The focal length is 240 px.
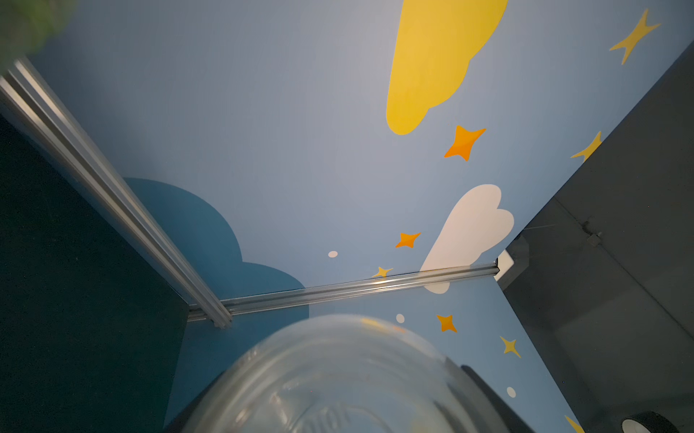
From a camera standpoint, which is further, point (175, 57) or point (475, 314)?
point (475, 314)

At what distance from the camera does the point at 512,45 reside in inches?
12.36

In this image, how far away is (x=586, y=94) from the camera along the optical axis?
1.251 ft

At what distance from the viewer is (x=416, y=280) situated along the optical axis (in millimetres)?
721

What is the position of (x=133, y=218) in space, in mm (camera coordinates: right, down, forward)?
(-337, -21, 393)

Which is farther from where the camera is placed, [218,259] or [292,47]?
[218,259]

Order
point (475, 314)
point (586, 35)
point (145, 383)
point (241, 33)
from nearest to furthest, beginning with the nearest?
point (241, 33) → point (586, 35) → point (145, 383) → point (475, 314)

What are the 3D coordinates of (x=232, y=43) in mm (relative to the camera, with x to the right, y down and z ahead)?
(-120, -193, 265)

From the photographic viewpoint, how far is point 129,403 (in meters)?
0.430

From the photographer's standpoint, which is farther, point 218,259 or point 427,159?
point 218,259

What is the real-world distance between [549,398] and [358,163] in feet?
2.337

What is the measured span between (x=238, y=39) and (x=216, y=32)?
2.1cm

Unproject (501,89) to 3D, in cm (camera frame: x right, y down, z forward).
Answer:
(23.1, -19.5, 35.4)

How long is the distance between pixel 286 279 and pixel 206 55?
1.558 ft

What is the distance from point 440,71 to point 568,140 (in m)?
0.310

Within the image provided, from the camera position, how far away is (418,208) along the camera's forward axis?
1.693ft

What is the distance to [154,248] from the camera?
44.4cm

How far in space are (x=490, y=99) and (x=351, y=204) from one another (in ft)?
0.879

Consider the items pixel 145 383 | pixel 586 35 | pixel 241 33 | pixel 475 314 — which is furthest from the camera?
pixel 475 314

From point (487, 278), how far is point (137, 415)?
2.990 feet

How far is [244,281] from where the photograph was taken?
615 mm

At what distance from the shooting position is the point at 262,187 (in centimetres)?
41.2

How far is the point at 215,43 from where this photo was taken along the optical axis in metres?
0.263
